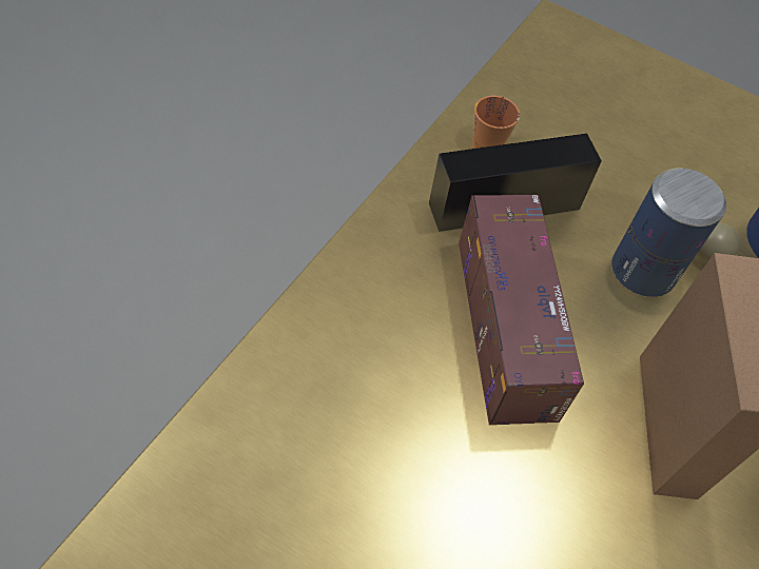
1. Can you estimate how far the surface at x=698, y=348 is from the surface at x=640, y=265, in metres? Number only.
0.151
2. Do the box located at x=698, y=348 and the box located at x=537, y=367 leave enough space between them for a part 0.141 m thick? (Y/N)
N.
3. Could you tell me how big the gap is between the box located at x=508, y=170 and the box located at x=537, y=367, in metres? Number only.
0.018
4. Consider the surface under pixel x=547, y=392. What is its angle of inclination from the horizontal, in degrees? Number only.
90
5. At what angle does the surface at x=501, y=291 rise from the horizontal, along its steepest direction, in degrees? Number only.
0
